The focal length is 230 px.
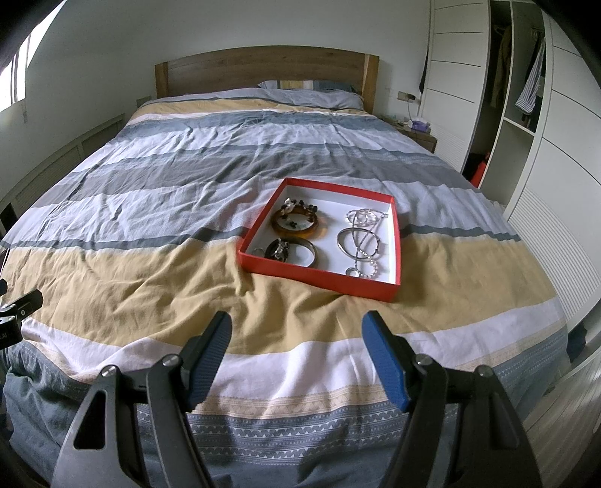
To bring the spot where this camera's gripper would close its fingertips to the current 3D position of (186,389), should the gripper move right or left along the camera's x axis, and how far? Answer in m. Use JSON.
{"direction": "left", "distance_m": 0.037}

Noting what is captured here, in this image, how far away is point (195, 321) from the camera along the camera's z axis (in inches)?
9.02

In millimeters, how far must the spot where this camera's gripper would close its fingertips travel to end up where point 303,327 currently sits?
114

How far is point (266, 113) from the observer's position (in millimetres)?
1079

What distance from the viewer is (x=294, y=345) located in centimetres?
22.4

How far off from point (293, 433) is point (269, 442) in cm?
2.4

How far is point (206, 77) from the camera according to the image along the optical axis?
1.345 meters

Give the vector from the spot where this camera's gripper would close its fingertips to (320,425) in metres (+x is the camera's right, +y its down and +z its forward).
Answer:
(0.020, 0.114, 0.030)

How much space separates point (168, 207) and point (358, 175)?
421 millimetres

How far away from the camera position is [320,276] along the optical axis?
0.269 m

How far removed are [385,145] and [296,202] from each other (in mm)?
570

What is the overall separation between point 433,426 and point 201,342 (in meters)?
0.086

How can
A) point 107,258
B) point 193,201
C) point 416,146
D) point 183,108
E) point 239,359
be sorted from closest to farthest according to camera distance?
point 239,359
point 107,258
point 193,201
point 416,146
point 183,108

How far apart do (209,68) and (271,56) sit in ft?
1.642

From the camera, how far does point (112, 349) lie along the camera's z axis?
0.615 feet

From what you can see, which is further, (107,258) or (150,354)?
(107,258)

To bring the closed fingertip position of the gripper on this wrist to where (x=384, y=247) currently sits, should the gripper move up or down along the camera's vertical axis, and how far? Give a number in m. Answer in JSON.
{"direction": "up", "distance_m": 0.044}

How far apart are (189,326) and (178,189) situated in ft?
1.131

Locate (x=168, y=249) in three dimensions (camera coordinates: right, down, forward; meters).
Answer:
(-0.197, -0.005, 0.315)

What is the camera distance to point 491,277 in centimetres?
29.1

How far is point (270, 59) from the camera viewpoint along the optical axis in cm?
130.3

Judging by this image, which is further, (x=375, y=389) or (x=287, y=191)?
(x=287, y=191)

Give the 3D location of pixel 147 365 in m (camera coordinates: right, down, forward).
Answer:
(-0.153, 0.115, 0.178)

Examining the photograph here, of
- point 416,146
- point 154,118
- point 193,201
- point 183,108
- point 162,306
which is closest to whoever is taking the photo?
point 162,306

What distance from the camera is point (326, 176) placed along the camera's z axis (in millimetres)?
491

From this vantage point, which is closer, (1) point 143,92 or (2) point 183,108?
(2) point 183,108

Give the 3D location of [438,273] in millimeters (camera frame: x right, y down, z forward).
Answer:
(215, 31, 301)
